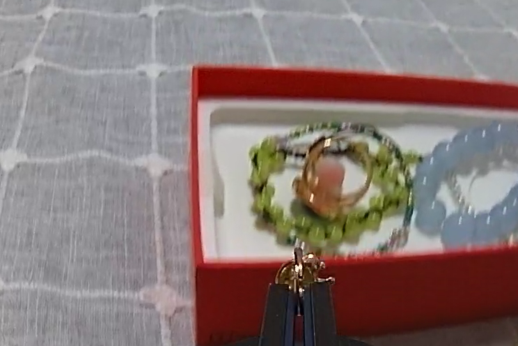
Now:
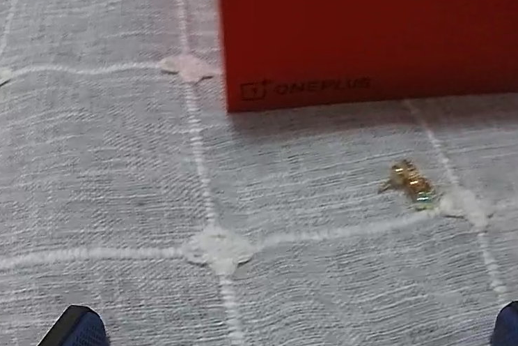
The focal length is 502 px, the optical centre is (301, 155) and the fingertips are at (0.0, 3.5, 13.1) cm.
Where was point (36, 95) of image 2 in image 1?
[29, 317]
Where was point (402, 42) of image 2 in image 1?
[348, 309]
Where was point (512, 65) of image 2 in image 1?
[446, 311]
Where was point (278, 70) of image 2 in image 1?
[242, 327]
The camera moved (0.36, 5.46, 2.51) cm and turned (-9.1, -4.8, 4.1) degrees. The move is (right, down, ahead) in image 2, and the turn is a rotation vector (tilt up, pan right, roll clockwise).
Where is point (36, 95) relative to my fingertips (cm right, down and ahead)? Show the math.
In image 1: (29, 317)
Lens distortion: too large to triangulate
Depth ≈ 13.8 cm
Right of the camera ≈ -8.2 cm
Down from the camera ≈ -1.8 cm
From the fingertips = (right, down, depth) - fingertips = (-8.2, -1.8, 13.8) - (0.0, 3.5, 13.1) = (-8.2, -5.3, 0.7) cm
Between the fingers? no
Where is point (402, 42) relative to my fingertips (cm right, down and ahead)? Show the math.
In image 1: (348, 309)
Lens distortion: small
Corrected for the turn = (348, 309) rotated by (9.1, 4.8, -4.1) degrees = (396, 221)
Parallax in y = 221 - 42 = 179 px
Pixels from centre = 221 - 155 = 66 px
Depth = (focal length × move down - pixels from centre × move ahead) / parallax = (502 × 5.46 - 66 × 2.51) / 179 = (2740.92 - 165.66) / 179 = 2575.26 / 179 = 14.4 cm
Right of the camera = (x - centre x) × depth / focal length = (402 - 301) × 14.4 / 502 = 2.9 cm
Down from the camera = (y - centre y) × depth / focal length = (42 - 155) × 14.4 / 502 = -3.2 cm
From the fingertips = (right, down, depth) - fingertips = (2.9, -3.2, 14.4) - (0.0, 3.5, 13.1) = (2.9, -6.7, 1.3) cm
Between the fingers? no
